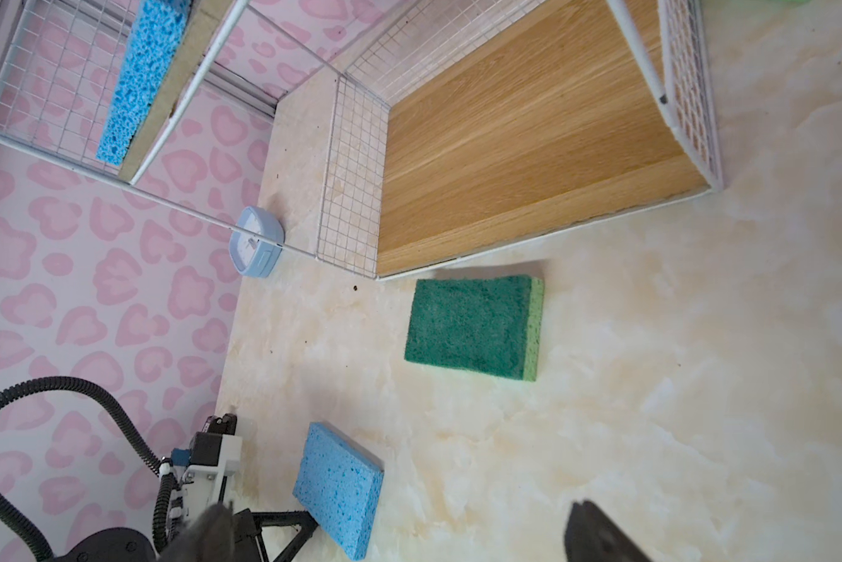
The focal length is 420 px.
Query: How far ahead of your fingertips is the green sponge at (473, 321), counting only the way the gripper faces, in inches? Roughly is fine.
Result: 9in more.
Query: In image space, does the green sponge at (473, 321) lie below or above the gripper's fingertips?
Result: The green sponge at (473, 321) appears above the gripper's fingertips in the image.
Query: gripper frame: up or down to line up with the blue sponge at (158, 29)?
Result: Move the gripper up.
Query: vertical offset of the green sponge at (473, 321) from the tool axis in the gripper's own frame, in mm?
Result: Move the gripper 81mm down.
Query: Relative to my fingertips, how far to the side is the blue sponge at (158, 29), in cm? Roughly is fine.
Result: About 10cm left.
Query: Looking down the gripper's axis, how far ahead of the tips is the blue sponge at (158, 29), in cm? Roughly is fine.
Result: I'd say 14cm.
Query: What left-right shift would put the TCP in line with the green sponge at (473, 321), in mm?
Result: For the green sponge at (473, 321): 58mm right.
